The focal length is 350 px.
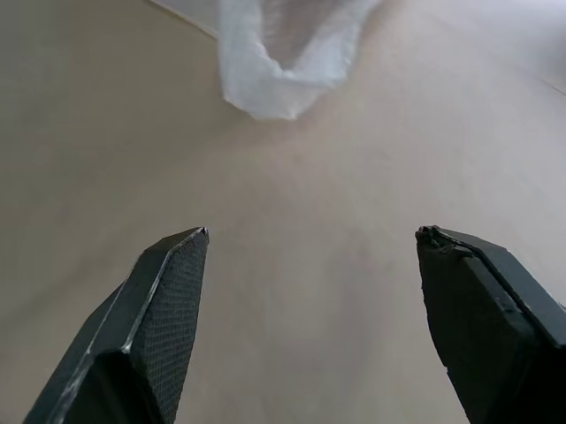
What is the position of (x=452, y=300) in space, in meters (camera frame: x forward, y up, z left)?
(0.077, -0.020, -0.039)

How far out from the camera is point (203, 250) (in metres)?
0.098

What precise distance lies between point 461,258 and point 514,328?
0.018 metres

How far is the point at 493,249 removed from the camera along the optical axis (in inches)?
2.85

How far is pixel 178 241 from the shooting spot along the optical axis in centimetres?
8.1

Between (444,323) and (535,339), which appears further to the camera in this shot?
(444,323)

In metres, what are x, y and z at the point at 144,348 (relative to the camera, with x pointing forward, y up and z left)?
(0.060, -0.024, 0.023)

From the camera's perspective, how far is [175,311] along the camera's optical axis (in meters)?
0.074

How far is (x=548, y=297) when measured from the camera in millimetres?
61

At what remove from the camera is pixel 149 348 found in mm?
61

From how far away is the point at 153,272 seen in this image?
69mm

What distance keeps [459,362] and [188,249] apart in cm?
6.6

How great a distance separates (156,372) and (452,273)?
65 mm

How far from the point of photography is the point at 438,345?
3.31 inches
